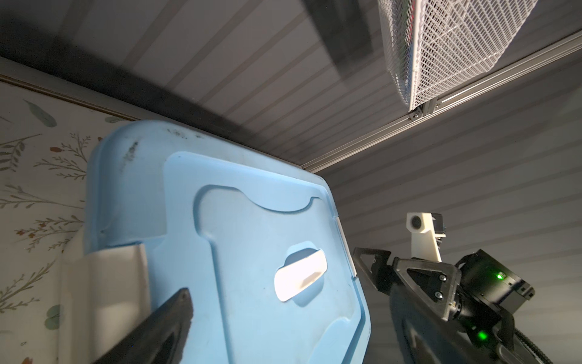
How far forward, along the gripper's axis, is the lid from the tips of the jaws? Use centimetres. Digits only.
6.8
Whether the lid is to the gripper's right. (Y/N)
N
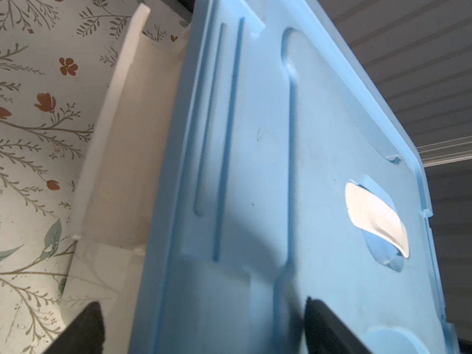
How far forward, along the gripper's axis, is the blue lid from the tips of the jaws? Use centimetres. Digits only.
6.0
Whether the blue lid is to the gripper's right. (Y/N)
Y
